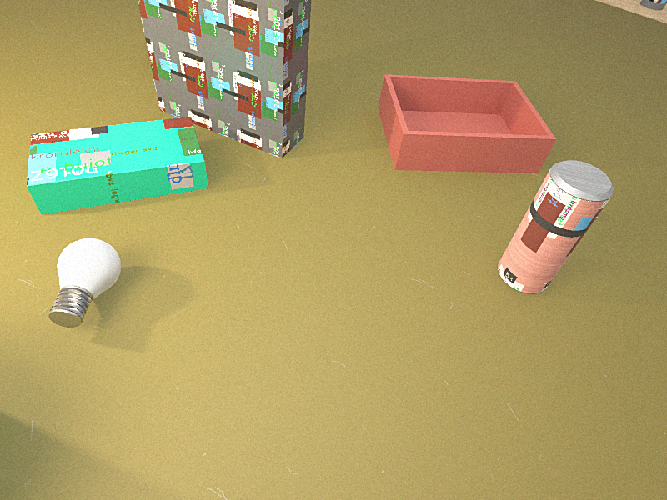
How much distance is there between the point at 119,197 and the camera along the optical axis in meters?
0.500

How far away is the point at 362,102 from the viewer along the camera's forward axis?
69.7 centimetres

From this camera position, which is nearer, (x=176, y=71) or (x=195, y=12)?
(x=195, y=12)

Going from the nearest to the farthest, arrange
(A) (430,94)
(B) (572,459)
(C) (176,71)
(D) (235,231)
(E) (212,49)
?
(B) (572,459) < (D) (235,231) < (E) (212,49) < (C) (176,71) < (A) (430,94)

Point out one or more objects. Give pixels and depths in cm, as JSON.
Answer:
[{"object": "bulb", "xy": [82, 279], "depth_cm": 38.4}, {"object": "can", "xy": [554, 224], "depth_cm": 40.0}, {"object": "box", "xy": [114, 164], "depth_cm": 48.5}, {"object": "bin", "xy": [462, 115], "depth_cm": 69.4}]

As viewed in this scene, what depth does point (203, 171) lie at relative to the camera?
0.513 meters

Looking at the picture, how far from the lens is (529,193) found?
0.584m

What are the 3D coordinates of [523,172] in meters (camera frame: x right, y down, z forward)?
(0.253, -0.104, 0.612)

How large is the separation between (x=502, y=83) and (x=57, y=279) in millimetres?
619

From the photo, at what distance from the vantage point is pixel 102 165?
0.483 m

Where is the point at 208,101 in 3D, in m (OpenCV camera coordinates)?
(-0.157, -0.187, 0.578)

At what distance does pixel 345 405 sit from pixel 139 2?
497 millimetres

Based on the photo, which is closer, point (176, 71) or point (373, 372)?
point (373, 372)

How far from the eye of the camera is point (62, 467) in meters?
0.323

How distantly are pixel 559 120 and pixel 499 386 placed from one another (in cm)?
49.9

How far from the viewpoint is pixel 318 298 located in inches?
17.41

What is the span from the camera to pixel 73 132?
51.5 centimetres

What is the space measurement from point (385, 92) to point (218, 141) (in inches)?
9.43
